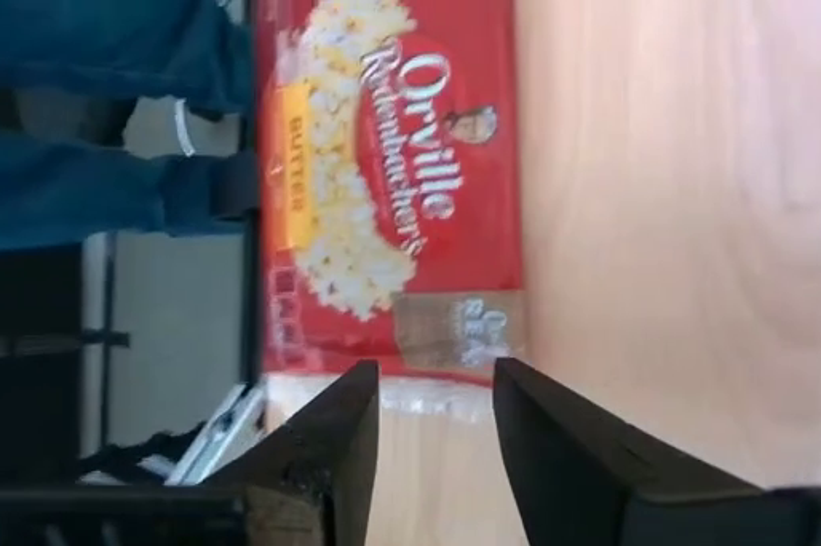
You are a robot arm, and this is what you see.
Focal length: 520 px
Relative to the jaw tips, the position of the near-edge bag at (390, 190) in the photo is higher.
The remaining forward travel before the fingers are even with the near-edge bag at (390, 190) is 81 mm.
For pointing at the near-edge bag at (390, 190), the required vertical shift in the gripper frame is up.
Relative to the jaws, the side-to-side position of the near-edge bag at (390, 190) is 9 mm to the left.
